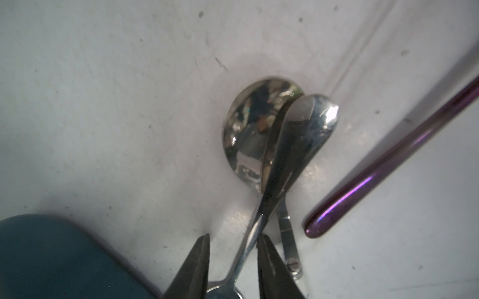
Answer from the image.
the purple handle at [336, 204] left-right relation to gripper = right
